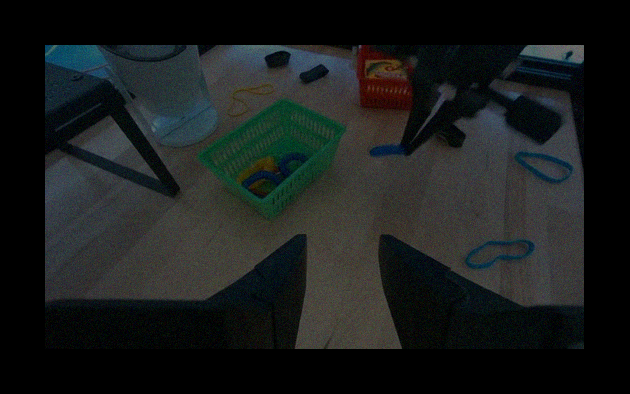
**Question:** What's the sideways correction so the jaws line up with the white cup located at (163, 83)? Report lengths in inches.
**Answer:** left by 7.8 inches

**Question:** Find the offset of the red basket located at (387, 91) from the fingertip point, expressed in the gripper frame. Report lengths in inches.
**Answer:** right by 4.0 inches; up by 2.7 inches; forward by 14.5 inches

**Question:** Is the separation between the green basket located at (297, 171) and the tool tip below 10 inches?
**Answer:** yes

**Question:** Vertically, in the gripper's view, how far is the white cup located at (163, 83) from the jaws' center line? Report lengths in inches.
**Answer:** up by 3.0 inches

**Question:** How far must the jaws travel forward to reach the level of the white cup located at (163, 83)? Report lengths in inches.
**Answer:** 10.2 inches

